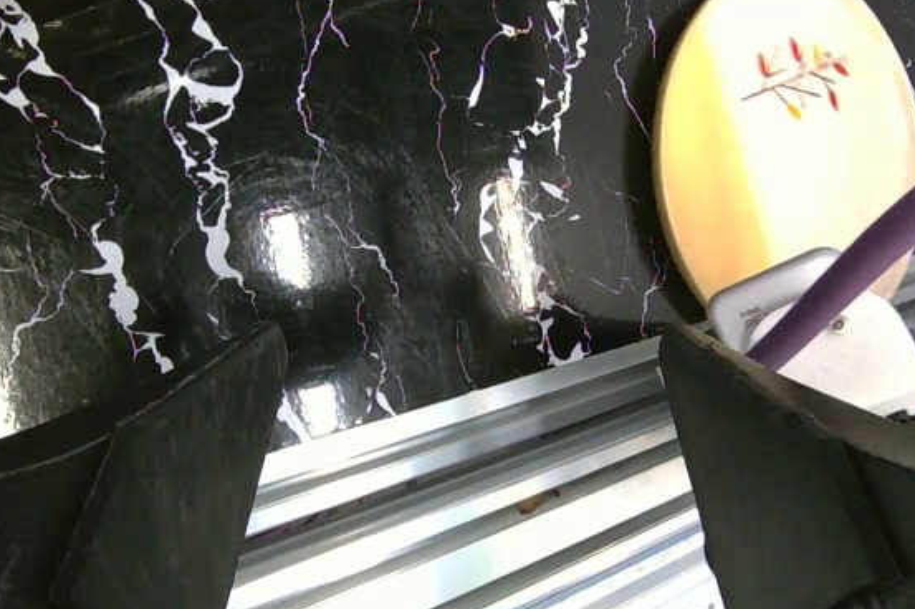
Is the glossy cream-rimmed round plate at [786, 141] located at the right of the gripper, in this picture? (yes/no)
yes
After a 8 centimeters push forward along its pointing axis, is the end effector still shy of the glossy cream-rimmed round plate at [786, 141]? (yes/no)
yes
